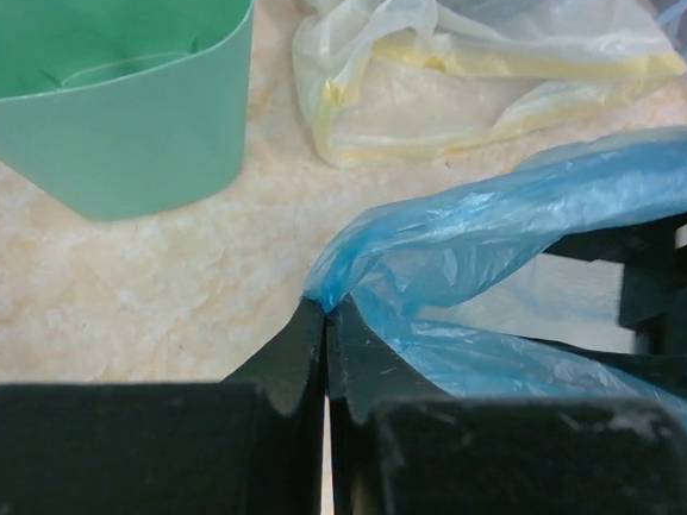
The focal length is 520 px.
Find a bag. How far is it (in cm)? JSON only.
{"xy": [469, 44], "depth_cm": 56.0}
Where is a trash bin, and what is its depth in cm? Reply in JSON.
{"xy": [69, 48], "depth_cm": 50.5}
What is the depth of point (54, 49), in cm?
49.5
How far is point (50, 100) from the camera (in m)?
0.262
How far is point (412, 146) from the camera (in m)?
0.558
